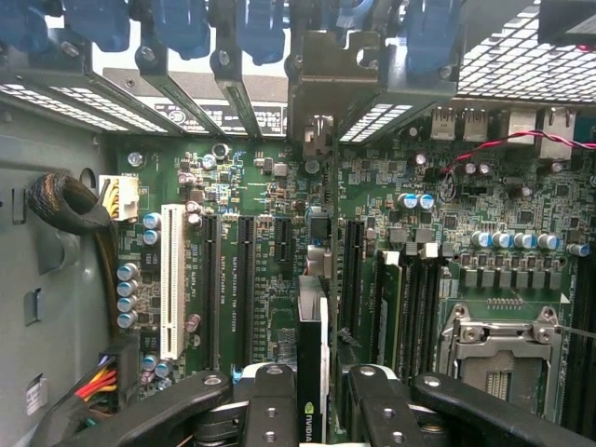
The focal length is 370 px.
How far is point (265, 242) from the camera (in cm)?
21.3
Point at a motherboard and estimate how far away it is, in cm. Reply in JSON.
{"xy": [448, 258], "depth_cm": 20.2}
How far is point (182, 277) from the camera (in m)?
0.209
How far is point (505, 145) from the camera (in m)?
0.194
